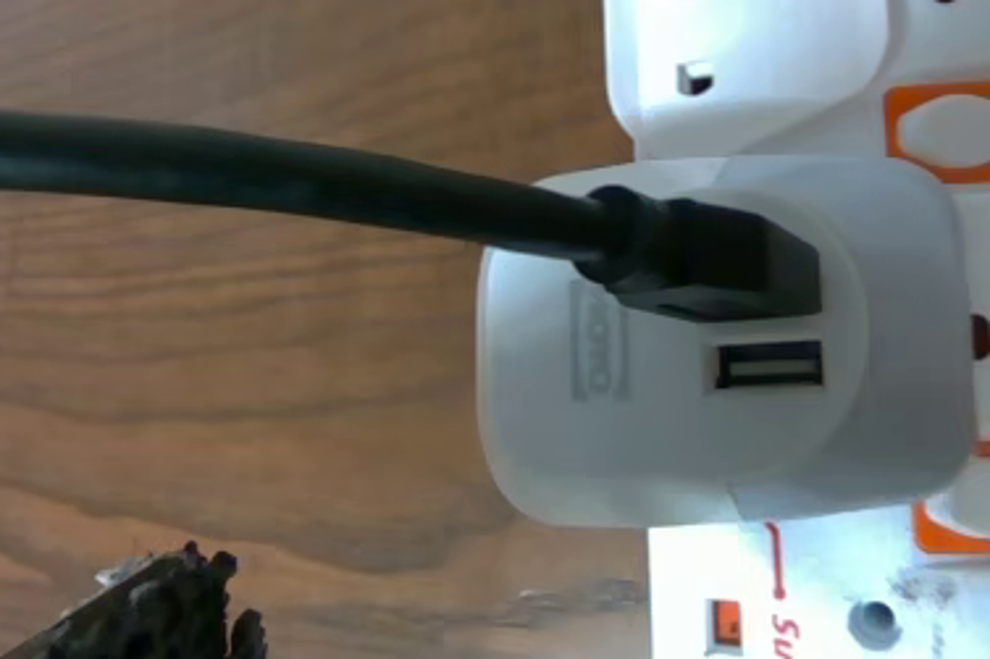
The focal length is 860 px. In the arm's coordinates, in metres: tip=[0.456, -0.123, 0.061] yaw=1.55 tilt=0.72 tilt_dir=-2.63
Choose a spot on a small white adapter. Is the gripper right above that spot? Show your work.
Small white adapter: at (660, 421)
Going straight down, the gripper lands at: (729, 550)
Error right in the image ≈ 0.002 m
Error up in the image ≈ 0.021 m
Image right, in the arm's axes = (cos(yaw), sin(yaw)) = (cos(1.55), sin(1.55)) = (0.021, 1.000)
Image up, in the arm's axes = (-sin(yaw), cos(yaw)) = (-1.000, 0.021)
Move = error right × image right + error up × image up = 0.002 × (0.021, 1.000) + 0.021 × (-1.000, 0.021) = (-0.021, 0.002) m
Goal = tip + move = (0.456, -0.123) + (-0.021, 0.002) = (0.435, -0.121) m
Distance to move = √((-0.021)² + 0.002²) = 0.021 m
Lined up (within 0.02 m)? 0.021 ≥ 0.02, so no
